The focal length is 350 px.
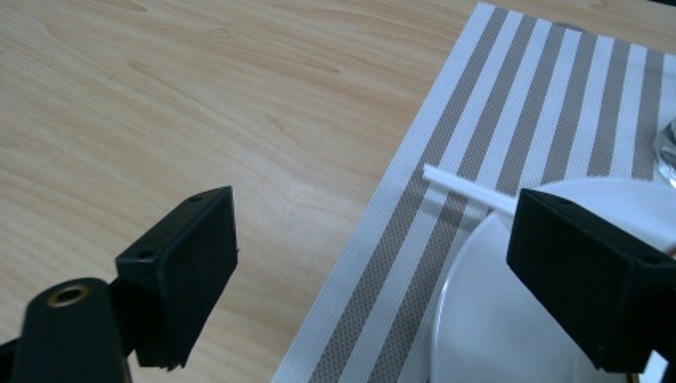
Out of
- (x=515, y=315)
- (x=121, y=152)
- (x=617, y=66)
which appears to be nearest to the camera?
(x=515, y=315)

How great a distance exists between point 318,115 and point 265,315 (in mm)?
126

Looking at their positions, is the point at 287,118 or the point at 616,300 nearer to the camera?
the point at 616,300

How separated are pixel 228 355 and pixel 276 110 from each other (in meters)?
0.15

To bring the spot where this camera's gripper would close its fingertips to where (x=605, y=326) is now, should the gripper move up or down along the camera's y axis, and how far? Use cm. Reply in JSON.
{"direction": "down", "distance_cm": 1.9}

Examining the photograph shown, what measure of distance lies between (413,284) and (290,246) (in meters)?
0.07

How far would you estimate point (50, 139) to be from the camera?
0.712 ft

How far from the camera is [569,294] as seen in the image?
0.08m

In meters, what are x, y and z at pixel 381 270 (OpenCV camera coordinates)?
(0.023, 0.039, 0.174)

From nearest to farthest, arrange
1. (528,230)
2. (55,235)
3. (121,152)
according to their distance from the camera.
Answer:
(528,230)
(55,235)
(121,152)

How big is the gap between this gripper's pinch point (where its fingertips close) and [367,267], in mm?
70

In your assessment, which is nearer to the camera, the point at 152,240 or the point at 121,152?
the point at 152,240

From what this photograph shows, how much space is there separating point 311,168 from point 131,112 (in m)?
0.13

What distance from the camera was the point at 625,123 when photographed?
0.22 m

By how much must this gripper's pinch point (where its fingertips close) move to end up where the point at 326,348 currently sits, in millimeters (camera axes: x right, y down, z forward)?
(-14, 63, 44)

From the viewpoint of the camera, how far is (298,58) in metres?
0.25

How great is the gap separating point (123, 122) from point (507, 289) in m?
0.24

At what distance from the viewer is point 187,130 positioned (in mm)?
220

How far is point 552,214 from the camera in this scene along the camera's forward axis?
0.08 meters

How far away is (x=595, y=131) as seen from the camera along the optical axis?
0.22 metres

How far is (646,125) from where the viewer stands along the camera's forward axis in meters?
0.22

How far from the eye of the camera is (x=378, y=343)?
0.16 m

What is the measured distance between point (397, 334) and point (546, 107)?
178mm

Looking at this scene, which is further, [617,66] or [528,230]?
[617,66]

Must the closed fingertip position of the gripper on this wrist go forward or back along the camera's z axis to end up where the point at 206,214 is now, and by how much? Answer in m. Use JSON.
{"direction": "back", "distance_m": 0.032}

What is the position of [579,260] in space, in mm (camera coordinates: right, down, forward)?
(53, 15, 74)

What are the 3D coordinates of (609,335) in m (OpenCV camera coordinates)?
(0.054, 0.028, 0.068)
